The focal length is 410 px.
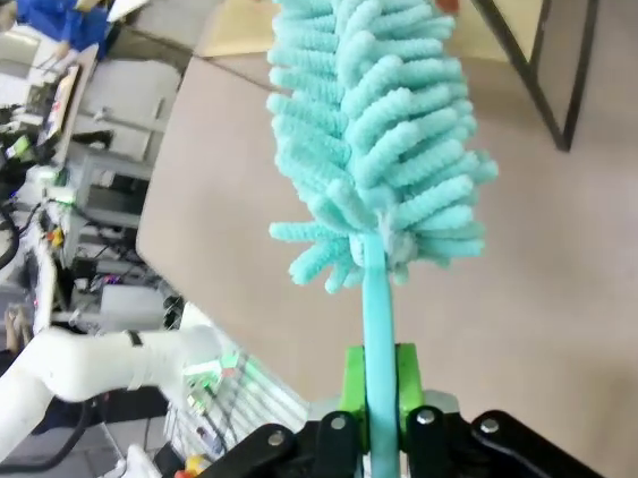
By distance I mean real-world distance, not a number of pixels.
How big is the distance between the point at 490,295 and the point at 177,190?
61.3cm

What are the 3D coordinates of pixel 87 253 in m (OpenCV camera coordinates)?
(-1.212, 0.062, 1.932)

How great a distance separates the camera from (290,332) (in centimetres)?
52.4

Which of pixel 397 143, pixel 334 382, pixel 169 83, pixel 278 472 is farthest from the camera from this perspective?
pixel 169 83

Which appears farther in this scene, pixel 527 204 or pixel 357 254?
pixel 527 204

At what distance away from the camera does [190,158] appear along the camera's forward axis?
748 millimetres

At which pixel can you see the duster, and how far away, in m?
(369, 125), 0.129 m

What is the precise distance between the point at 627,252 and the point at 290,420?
60.1 cm

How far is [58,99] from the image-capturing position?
170.3cm

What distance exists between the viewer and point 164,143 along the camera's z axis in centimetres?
83.6

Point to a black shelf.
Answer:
(547,110)

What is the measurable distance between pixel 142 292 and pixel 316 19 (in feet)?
7.156

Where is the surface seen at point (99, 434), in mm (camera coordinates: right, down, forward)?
(-1907, 1656, 2919)

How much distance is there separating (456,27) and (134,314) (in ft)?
7.240

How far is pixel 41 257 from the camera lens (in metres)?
1.922

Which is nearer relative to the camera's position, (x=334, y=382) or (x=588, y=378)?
(x=588, y=378)

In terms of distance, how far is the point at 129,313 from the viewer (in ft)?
6.756

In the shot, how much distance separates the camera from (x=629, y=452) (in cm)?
24.7

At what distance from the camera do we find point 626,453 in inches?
9.81
